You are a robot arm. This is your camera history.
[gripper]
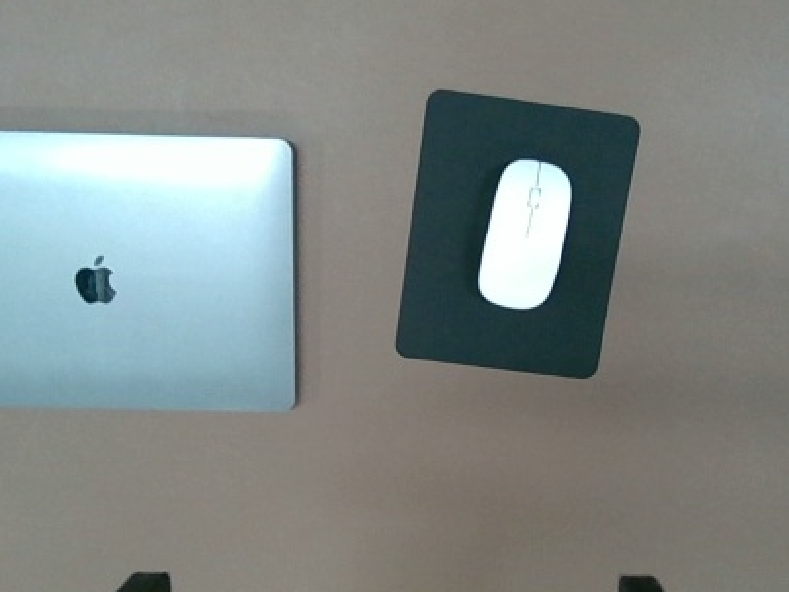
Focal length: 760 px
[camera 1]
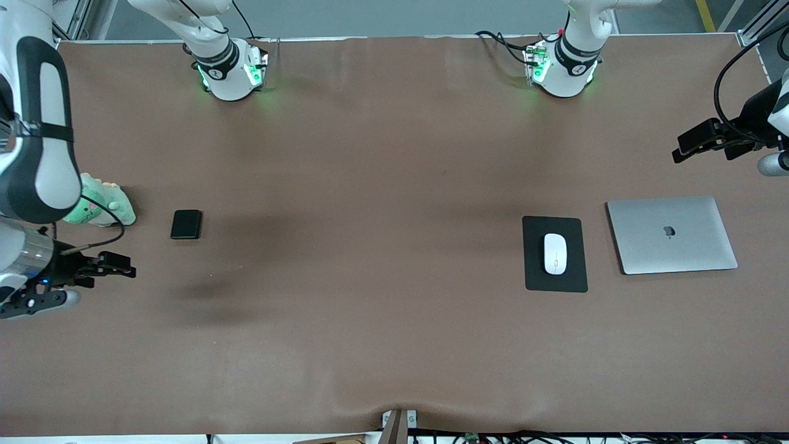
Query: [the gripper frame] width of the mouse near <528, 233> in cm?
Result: 5.8
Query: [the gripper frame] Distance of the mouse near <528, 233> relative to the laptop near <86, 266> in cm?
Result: 33.7
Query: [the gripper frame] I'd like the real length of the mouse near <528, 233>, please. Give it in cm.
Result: 11.1
